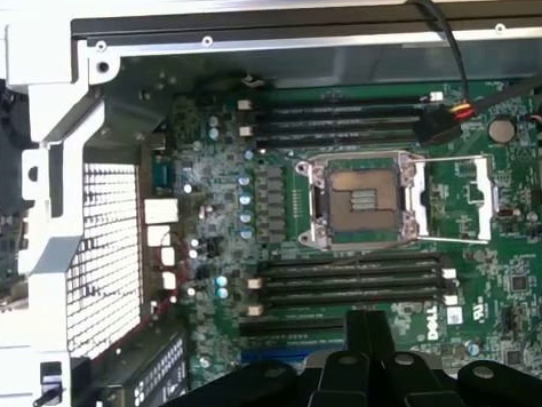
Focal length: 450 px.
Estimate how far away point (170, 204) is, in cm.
32.9
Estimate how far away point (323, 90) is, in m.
0.363
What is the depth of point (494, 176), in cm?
36.0
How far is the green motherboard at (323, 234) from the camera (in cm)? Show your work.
Real size ≈ 28.5 cm
Edge pixels: (183, 239), (541, 228)
Apparent size = √((541 − 183)² + (239 − 228)²) = 358 px
Depth = focal length × real size / apparent size = 450 × 28.5 / 358 = 35.8 cm
